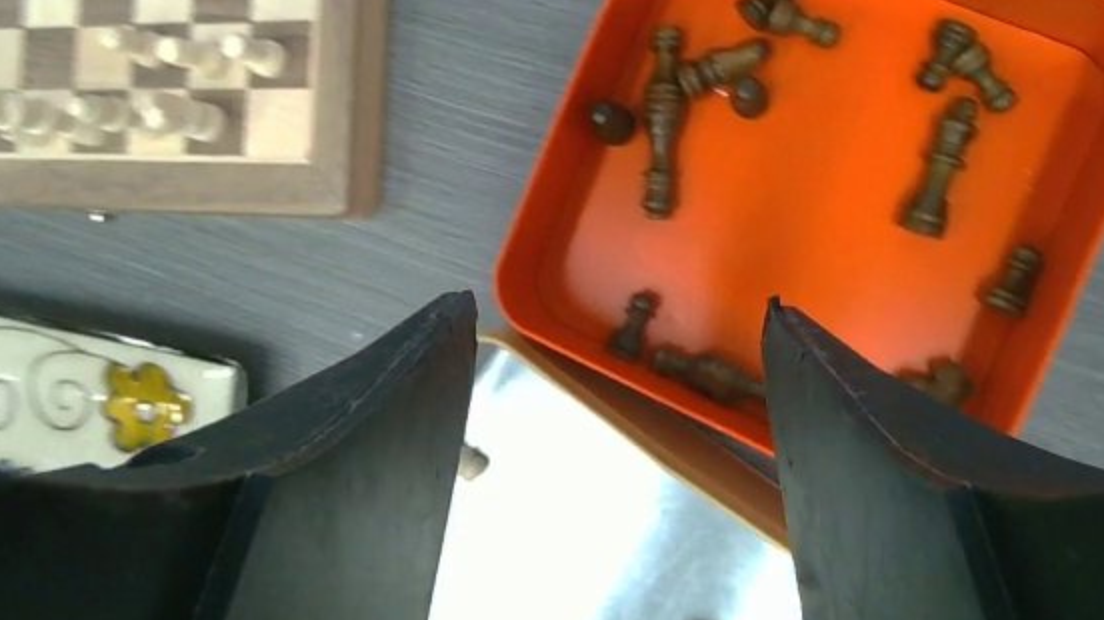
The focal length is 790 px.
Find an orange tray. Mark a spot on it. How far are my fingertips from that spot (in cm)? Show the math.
Where the fingertips would meet: pixel (616, 316), depth ≈ 14.9 cm
Orange tray: pixel (795, 193), depth ≈ 32.0 cm
Forward = object depth - fingertip depth = 32.0 - 14.9 = 17.1 cm
Right of the fingertips ≈ 7.0 cm
Down from the fingertips ≈ -3.0 cm
Total distance = sqrt(forward^2 + right^2 + down^2) = sqrt(17.1^2 + 7.0^2 + (-3.0)^2) = 18.7 cm
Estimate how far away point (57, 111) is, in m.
0.362
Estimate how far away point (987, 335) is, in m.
0.302
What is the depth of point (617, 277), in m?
0.332
